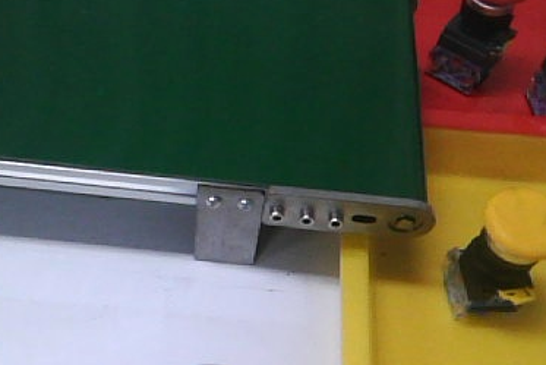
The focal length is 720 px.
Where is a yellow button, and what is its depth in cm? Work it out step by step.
Pixel: (527, 225)
Edge pixels: (526, 188), (526, 263)
Apparent span = 263 - 188 = 75 px
True span ~ 3.6 cm
Depth = focal length * true span / apparent span = 720 * 3.6 / 75 = 34.6 cm
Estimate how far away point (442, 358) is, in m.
0.371
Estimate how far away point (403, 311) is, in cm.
38.5
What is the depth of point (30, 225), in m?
0.415
